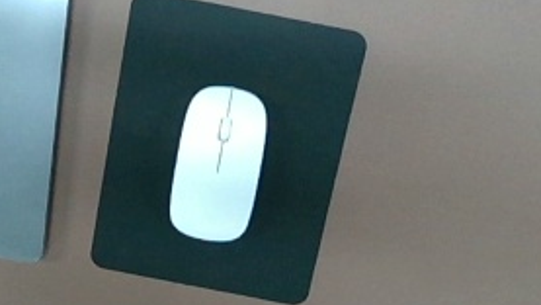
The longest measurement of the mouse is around 0.110 m.
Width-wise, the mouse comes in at 0.059 m.
